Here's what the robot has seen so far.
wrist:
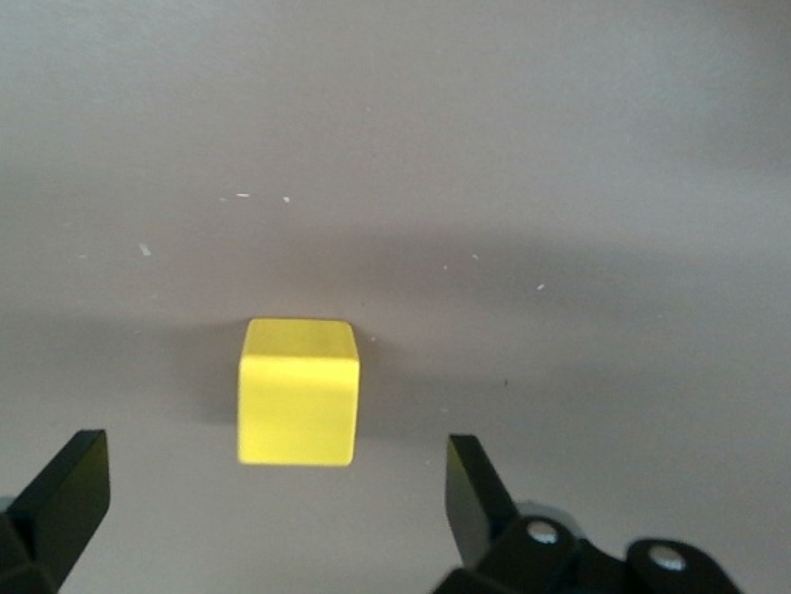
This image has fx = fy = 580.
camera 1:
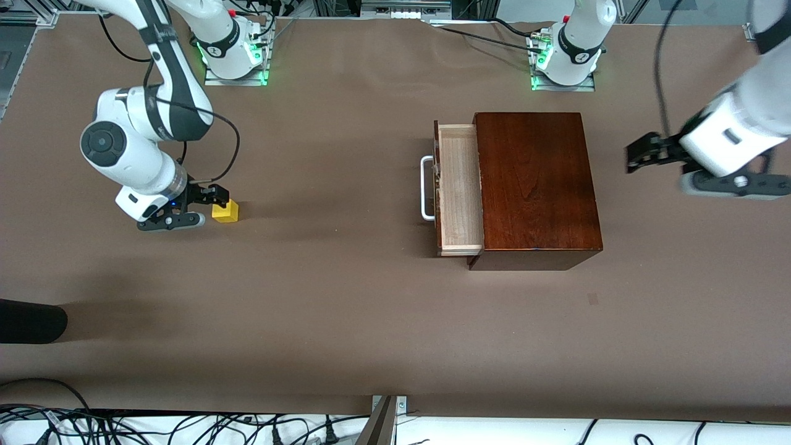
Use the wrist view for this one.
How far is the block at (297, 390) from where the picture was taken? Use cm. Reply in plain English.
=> Close to 23.9 cm.
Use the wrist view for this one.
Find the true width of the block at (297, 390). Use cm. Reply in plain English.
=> That'd be about 5.0 cm.
